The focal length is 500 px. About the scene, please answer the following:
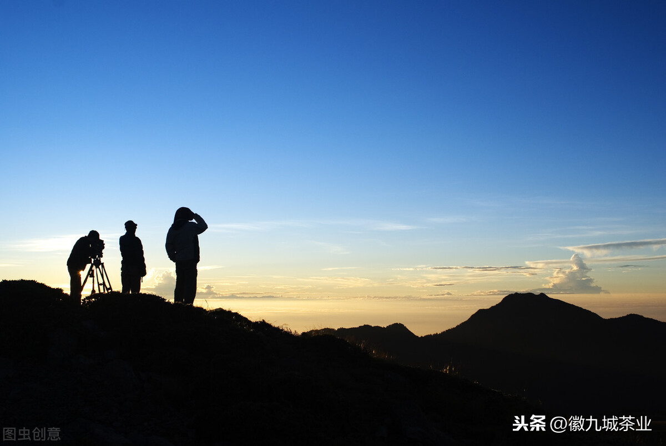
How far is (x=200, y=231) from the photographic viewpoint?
52.7 ft

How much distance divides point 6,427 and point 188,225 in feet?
26.9

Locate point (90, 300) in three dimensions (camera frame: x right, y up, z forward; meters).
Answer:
(-7.38, -2.37, 15.32)

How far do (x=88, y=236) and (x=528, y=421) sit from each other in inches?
578

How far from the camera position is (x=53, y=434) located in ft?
28.7

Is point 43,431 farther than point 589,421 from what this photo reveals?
No

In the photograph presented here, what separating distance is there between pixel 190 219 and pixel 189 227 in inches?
13.7

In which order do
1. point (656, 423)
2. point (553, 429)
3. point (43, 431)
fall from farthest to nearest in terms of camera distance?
point (656, 423) → point (553, 429) → point (43, 431)

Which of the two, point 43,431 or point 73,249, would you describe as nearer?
point 43,431

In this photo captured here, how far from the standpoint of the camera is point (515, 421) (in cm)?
1159

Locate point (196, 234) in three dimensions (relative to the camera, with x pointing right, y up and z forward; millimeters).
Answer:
(-4350, -354, 16062)

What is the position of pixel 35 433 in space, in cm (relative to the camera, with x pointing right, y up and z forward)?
(-515, -364, 870)

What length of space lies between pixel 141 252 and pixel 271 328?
5076 mm

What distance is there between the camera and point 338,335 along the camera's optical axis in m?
17.7

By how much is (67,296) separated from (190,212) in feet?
14.8

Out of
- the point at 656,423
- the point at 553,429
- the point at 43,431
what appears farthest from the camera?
the point at 656,423

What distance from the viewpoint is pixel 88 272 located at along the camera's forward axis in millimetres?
17156

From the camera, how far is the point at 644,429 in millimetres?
12453

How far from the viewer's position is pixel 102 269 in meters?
17.6

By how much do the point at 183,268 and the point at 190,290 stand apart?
2.52ft

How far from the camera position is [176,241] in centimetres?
1600

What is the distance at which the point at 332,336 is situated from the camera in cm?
1630

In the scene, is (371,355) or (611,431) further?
(371,355)
